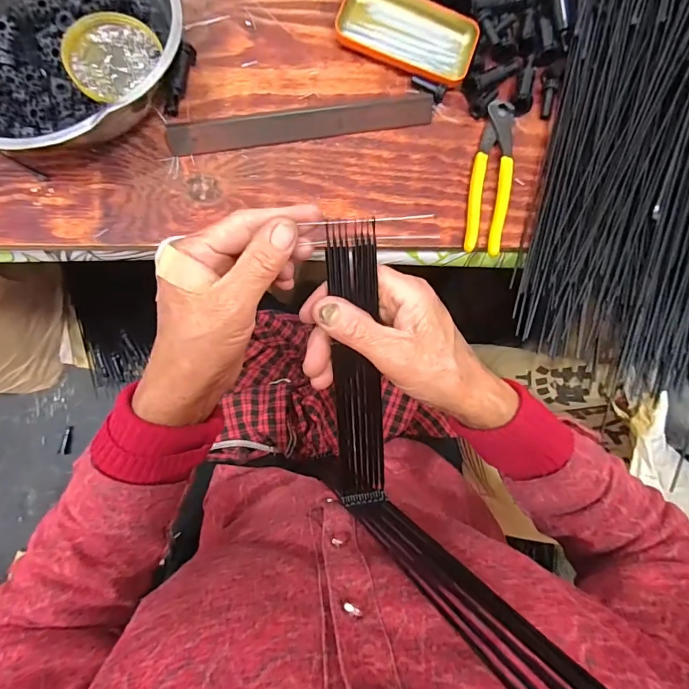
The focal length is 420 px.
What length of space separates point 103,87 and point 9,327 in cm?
75.2

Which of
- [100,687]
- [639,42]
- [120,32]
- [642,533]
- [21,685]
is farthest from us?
[639,42]

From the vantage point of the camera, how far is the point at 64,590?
0.849 feet

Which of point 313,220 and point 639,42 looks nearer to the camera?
point 313,220

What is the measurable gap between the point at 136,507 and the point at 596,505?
309mm

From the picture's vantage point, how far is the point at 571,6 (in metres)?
0.465

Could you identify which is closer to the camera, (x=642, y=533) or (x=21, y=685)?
(x=21, y=685)

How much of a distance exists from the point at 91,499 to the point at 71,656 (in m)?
0.087

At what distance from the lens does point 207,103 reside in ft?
1.413

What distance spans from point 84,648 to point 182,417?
5.81 inches

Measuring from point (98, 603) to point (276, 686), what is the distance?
0.163m

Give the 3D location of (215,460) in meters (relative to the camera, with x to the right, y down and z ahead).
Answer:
(-0.159, 0.143, 0.524)

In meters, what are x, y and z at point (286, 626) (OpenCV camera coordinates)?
(-0.028, 0.135, 0.203)

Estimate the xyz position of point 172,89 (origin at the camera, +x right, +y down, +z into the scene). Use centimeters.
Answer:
(-16.7, -24.8, 41.2)

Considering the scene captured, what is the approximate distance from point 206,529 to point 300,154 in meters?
0.399

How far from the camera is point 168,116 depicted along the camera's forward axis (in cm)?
42.4

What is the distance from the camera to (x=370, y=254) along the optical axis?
0.261m

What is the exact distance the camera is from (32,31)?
401 mm

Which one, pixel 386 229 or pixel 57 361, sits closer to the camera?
pixel 386 229

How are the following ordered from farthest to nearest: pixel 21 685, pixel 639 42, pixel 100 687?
pixel 639 42 → pixel 21 685 → pixel 100 687

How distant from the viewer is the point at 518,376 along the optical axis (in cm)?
66.9

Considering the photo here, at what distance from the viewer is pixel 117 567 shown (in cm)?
27.5

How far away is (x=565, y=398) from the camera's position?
0.593 metres
